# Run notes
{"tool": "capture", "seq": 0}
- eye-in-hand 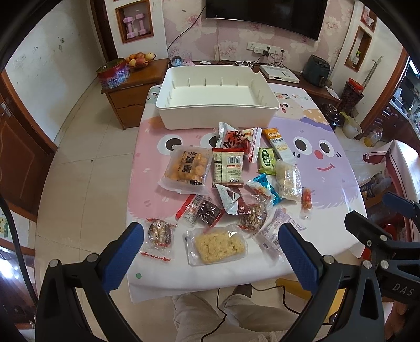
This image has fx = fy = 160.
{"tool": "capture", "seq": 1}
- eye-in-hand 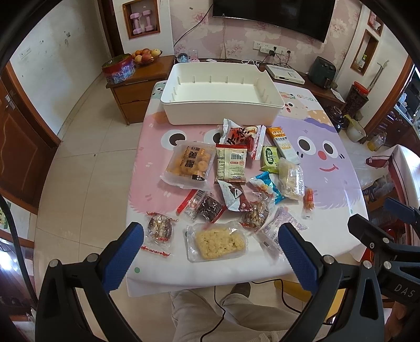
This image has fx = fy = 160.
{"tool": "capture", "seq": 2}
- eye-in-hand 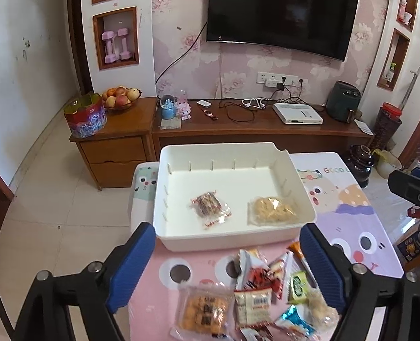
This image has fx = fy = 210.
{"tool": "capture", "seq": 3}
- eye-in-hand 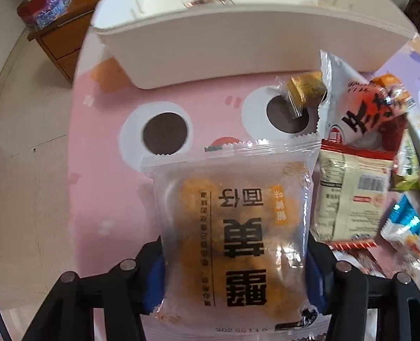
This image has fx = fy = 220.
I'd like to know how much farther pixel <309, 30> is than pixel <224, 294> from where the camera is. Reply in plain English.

51 mm, approximately.

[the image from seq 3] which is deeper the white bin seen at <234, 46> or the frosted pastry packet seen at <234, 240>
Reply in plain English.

It would be the white bin.

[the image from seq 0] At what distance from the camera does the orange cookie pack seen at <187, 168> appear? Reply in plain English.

Close to 316 mm.

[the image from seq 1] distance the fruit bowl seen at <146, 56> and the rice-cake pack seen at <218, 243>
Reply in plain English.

About 1305 mm.

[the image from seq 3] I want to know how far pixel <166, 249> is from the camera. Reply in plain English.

I'd estimate 91 mm.

